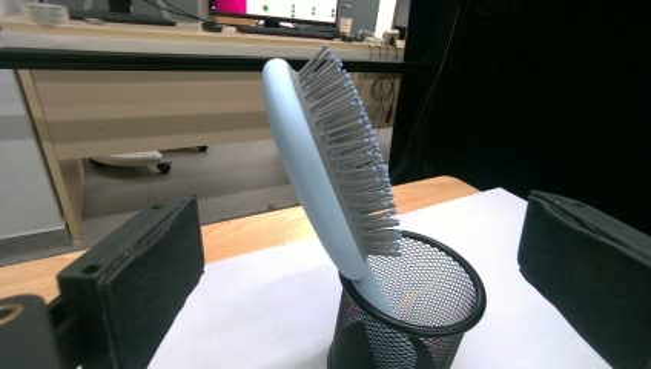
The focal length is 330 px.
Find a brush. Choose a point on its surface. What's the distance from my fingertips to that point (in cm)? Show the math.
Where the fingertips would meet: at (354, 206), depth ≈ 11.4 cm
Brush: at (324, 136), depth ≈ 13.4 cm
Ahead = object depth − fingertip depth = 13.4 − 11.4 = 2.0 cm
Right of the fingertips ≈ -1.0 cm
Down from the fingertips ≈ -2.7 cm
Distance = √(ahead² + right² + down²) = √(2.0² + (-1.0)² + (-2.7)²) = 3.5 cm
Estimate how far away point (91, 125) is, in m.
1.130
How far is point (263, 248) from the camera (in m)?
0.389
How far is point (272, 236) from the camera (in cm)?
41.2
